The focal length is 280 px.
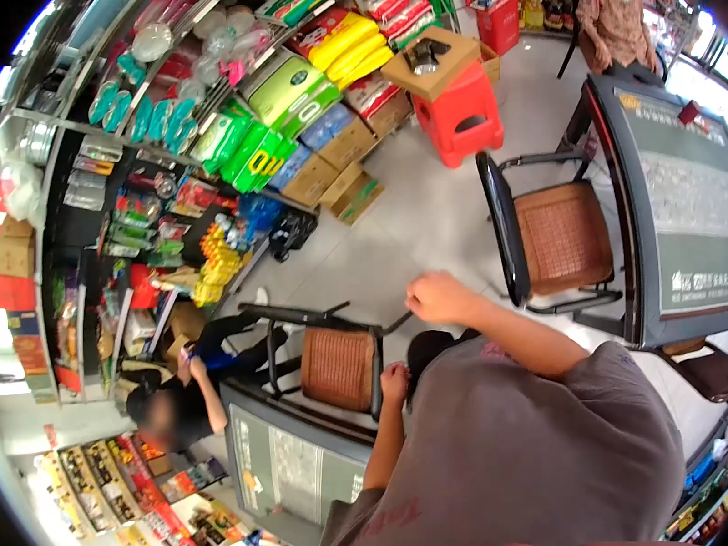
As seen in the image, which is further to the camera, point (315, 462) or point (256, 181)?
point (256, 181)

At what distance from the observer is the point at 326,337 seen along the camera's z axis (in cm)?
120.6

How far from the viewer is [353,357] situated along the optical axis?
1.144 m

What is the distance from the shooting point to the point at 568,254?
82.1 centimetres

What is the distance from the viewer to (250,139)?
998 millimetres

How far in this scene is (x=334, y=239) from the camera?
1.685 m

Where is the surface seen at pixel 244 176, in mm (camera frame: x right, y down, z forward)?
(-516, -418, 1079)

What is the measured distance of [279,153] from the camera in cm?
109.5

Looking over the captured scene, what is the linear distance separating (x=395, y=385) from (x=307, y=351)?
2.284 ft

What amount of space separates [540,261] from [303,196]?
130.0 centimetres

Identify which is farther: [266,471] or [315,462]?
[266,471]

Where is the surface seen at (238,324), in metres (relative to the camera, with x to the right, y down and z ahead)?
(-0.826, 0.330, 1.685)

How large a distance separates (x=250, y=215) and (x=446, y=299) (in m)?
1.459

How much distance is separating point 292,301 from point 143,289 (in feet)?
3.506

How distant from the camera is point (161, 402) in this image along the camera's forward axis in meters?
0.917

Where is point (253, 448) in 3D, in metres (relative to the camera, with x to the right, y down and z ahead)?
(-0.510, 0.790, 1.013)

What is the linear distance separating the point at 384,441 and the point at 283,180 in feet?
4.323

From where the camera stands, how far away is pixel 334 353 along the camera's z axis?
117.5 centimetres

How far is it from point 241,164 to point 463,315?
1063 millimetres

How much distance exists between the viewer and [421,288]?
47.3 cm
